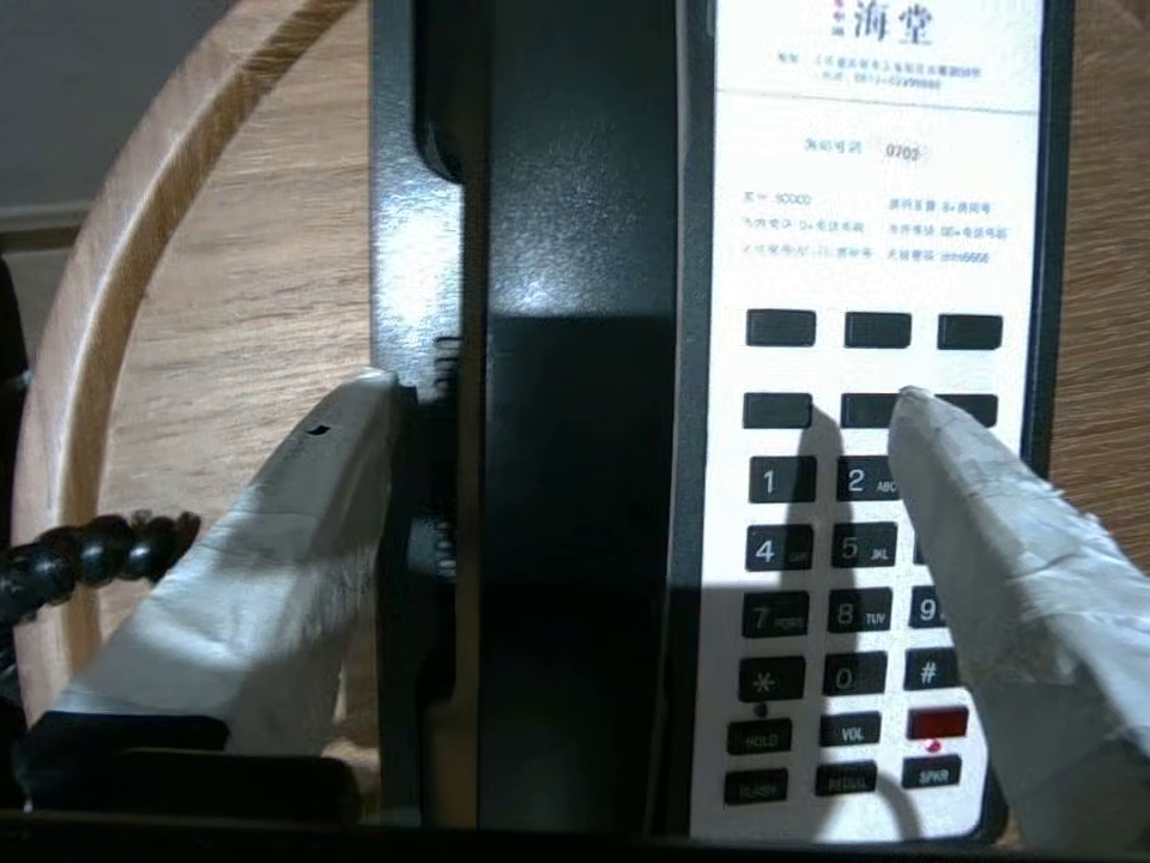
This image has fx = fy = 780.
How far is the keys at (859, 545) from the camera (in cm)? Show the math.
Physical size ≈ 1.0 cm
Edge pixels: (833, 545), (896, 545)
Size in pixels = 896 - 833 = 63 px
Distance = focal length × physical size / size in pixels = 780 × 1.0 / 63 = 12.4 cm
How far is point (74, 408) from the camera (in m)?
0.19
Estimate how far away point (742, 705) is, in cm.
13.0
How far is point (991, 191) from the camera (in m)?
0.14
